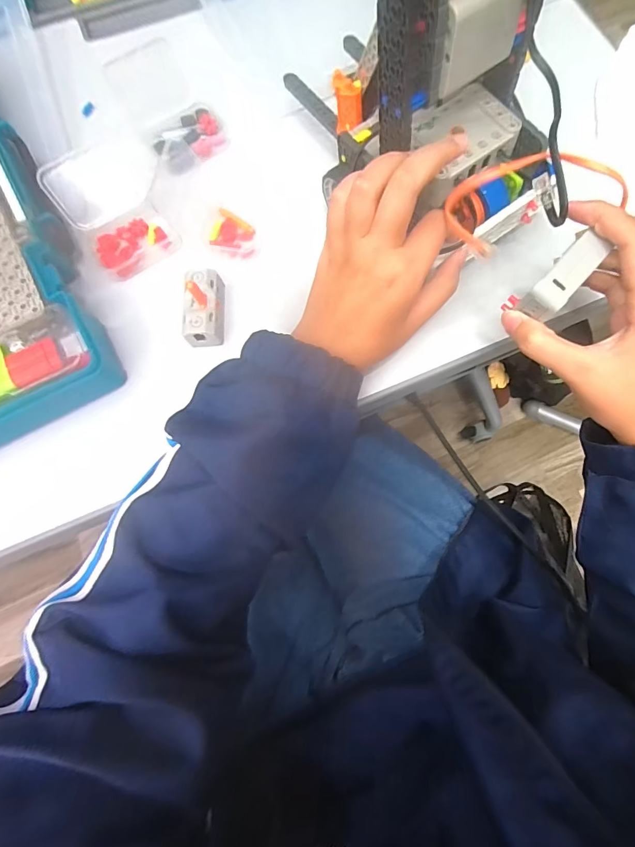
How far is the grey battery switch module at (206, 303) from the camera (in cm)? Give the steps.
Edges: (203, 269), (202, 347)
Physical size ≈ 5.7 cm
Size in the image = √((203 - 202)² + (347 - 269)²) = 78 px
Focal length ≈ 410 px
Distance = focal length · physical size / size in the image = 410 · 5.7 / 78 = 30.0 cm
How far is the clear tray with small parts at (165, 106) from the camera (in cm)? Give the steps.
Edges: (127, 51), (203, 161)
Physical size ≈ 11.3 cm
Size in the image = √((203 - 127)² + (161 - 51)²) = 134 px
Distance = focal length · physical size / size in the image = 410 · 11.3 / 134 = 34.6 cm
